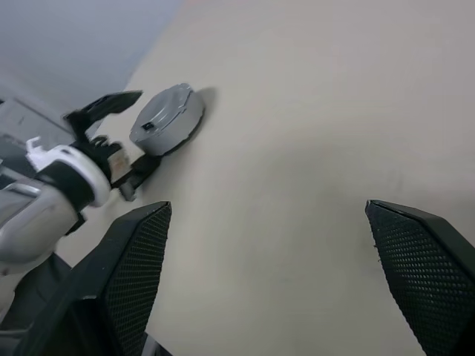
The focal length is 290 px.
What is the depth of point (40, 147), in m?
0.29
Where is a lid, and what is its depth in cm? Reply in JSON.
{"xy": [167, 104], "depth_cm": 34.0}
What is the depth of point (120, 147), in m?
0.31
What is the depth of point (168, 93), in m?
0.36
